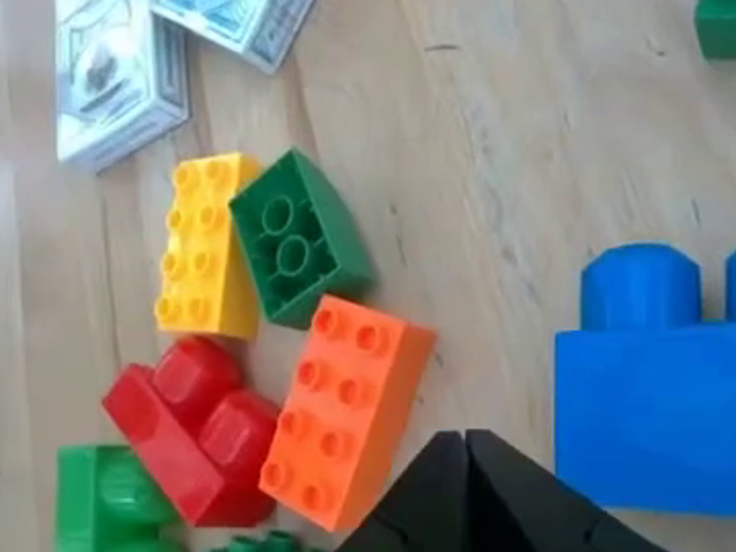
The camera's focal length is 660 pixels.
Suppose you drive the end effector forward by 40 mm. Would you still come up short of the blue brick at <732, 390>?
Options: No | Yes
-> No
alignment move for the blue brick at <732, 390>?
Options: 54 mm left / 3 mm up | 54 mm right / 3 mm up
-> 54 mm right / 3 mm up
